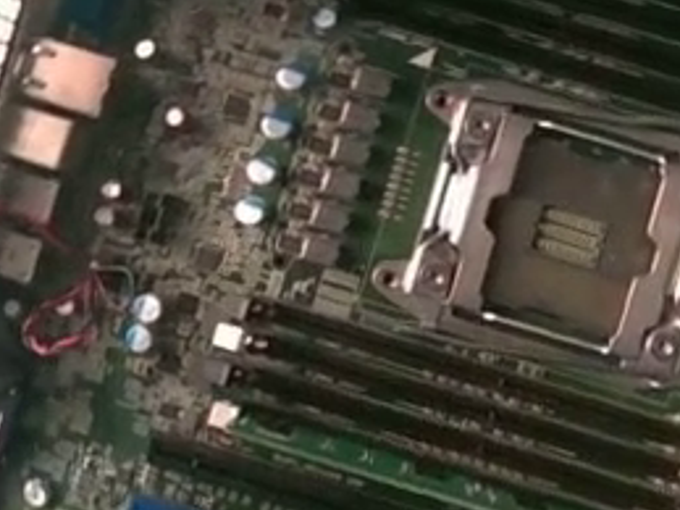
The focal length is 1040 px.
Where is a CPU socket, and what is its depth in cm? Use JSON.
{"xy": [576, 219], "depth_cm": 30.7}
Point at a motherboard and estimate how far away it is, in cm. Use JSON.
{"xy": [505, 245], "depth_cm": 30.7}
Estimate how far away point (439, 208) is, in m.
0.307
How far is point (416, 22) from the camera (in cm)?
31.2
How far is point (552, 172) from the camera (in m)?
0.308
